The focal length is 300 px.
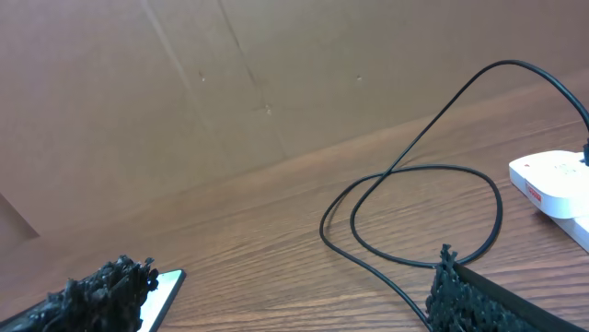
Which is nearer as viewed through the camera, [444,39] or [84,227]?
[444,39]

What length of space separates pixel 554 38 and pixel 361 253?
50.0 centimetres

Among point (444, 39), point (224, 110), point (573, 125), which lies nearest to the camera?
point (573, 125)

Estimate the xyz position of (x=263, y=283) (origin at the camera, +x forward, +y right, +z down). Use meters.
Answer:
(0.360, -0.034, 0.143)

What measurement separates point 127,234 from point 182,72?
36.9 centimetres

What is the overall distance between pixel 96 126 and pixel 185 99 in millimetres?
244

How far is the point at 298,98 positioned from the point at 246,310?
40.4 cm

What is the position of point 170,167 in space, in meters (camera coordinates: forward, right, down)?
(0.714, -0.290, 0.006)

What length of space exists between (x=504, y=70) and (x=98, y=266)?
0.831 meters

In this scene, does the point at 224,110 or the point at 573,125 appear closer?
the point at 573,125

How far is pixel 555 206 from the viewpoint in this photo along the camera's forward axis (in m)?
0.250

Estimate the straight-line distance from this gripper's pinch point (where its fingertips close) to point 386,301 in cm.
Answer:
22.3

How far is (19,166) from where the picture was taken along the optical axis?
77.5cm

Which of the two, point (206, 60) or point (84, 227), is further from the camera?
point (84, 227)

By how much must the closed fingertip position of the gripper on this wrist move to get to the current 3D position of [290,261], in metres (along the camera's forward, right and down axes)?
(0.281, -0.002, 0.087)

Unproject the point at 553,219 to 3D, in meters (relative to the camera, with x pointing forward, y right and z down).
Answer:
(0.278, 0.246, 0.051)

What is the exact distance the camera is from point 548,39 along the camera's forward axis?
0.497 m

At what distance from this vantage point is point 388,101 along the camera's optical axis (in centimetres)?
58.1

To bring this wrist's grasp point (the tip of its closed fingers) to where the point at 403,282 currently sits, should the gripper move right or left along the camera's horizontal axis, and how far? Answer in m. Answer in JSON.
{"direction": "right", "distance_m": 0.108}

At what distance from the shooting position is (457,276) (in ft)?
0.271

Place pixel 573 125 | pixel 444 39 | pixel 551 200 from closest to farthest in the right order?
1. pixel 551 200
2. pixel 573 125
3. pixel 444 39

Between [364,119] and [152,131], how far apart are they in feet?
1.546

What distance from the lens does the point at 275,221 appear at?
18.32 inches

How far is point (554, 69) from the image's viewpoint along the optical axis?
0.516 metres

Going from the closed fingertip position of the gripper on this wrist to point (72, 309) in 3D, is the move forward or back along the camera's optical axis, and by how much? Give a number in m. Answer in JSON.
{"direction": "back", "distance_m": 0.031}

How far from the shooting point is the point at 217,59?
23.15 inches

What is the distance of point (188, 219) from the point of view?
1.961 ft
